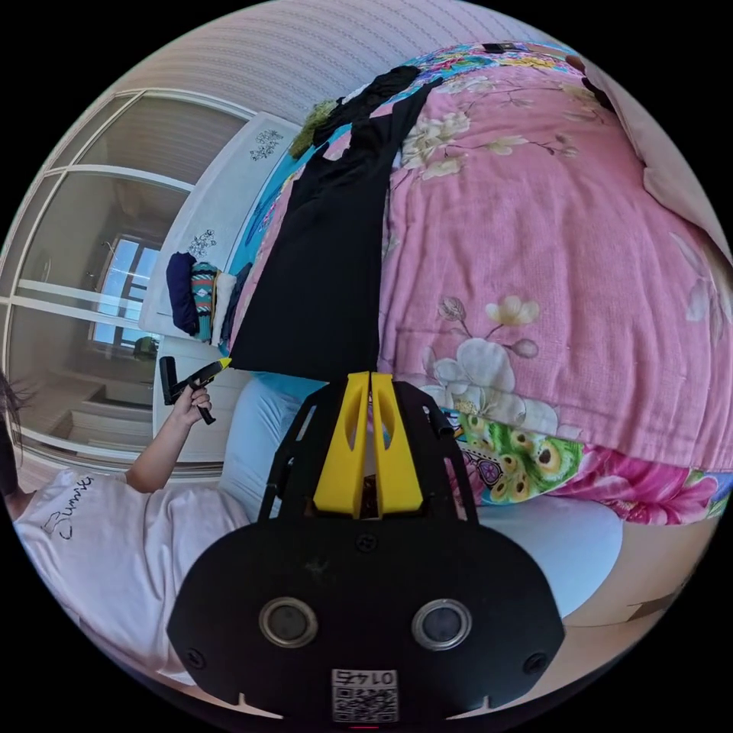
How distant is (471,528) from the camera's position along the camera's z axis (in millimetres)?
45

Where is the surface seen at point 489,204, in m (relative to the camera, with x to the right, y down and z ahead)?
(0.131, -0.185, 0.168)

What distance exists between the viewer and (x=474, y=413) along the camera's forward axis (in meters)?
0.187

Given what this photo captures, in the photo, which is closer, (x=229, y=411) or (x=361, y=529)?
(x=361, y=529)

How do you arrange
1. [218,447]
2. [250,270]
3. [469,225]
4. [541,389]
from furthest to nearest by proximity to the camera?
[218,447] > [250,270] > [469,225] > [541,389]

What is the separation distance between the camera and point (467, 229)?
18.6 centimetres

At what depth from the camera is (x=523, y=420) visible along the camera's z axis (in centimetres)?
15.2

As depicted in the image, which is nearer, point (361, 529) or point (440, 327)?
point (361, 529)

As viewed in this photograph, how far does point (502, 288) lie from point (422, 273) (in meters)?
0.093

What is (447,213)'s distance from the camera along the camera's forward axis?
0.204 meters

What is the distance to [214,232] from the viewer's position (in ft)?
3.353

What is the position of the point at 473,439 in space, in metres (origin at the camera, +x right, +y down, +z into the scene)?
(0.109, 0.067, 0.202)

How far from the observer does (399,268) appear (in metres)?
0.250

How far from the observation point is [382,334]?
256mm

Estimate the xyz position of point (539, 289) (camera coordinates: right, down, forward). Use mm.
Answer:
(144, -72, 139)

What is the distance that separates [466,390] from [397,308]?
0.122 m

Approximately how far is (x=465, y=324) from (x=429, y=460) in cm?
15.1

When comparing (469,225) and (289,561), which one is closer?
(289,561)

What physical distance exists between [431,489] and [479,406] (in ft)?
0.482

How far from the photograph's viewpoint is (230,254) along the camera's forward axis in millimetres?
1134

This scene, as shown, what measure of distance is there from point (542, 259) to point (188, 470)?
2.157 meters

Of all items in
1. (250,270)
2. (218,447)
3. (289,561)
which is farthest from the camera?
(218,447)

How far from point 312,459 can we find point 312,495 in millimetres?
14
